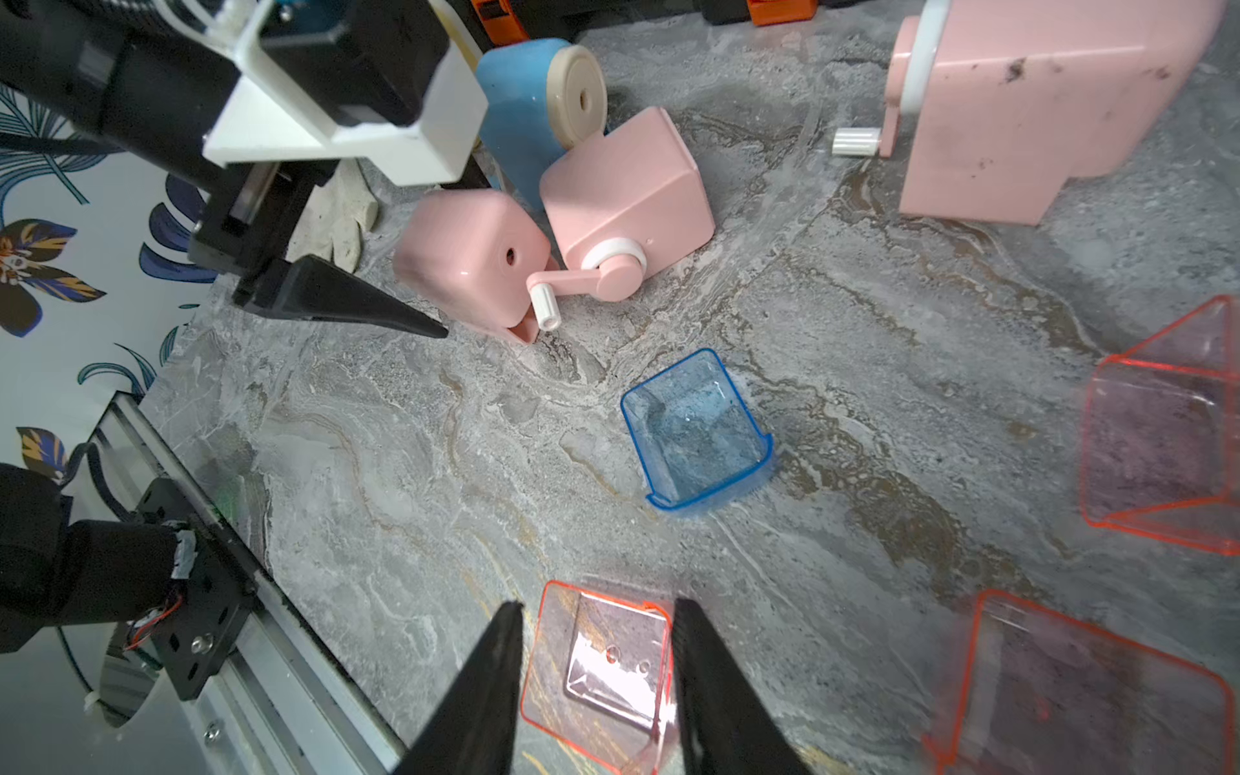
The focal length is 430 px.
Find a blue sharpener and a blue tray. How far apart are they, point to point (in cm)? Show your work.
Blue sharpener: at (536, 101), depth ~ 22.9 cm
Blue tray: at (693, 436), depth ~ 21.3 cm
Difference in the image plane ~ 18.1 cm
Depth difference = 22.9 - 21.3 = 1.6 cm
Total distance = sqrt(difference in the image plane**2 + depth difference**2) = sqrt(18.1**2 + 1.6**2) = 18.2 cm
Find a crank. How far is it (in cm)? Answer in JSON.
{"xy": [618, 278], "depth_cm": 22.5}
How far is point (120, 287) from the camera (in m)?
0.483
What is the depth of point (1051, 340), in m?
0.168
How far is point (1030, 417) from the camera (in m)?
0.163
